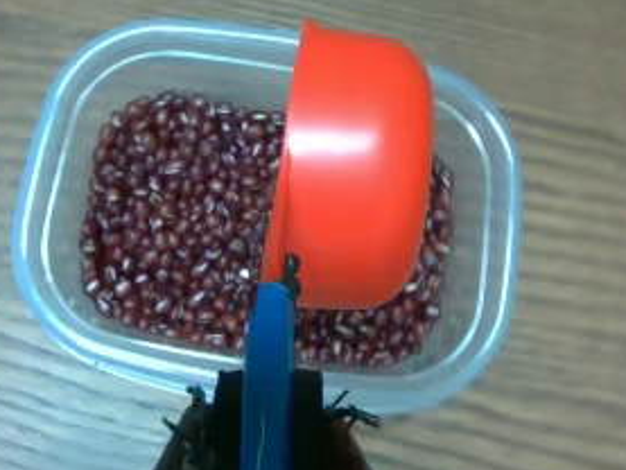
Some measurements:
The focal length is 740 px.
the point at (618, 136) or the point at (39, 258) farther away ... The point at (618, 136)
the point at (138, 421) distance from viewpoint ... 28.7cm
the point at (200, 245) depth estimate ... 27.2cm
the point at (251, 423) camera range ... 7.8cm
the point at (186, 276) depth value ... 27.2cm
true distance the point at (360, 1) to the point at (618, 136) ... 13.1cm
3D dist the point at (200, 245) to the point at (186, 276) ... 1.3cm
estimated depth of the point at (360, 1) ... 33.1cm
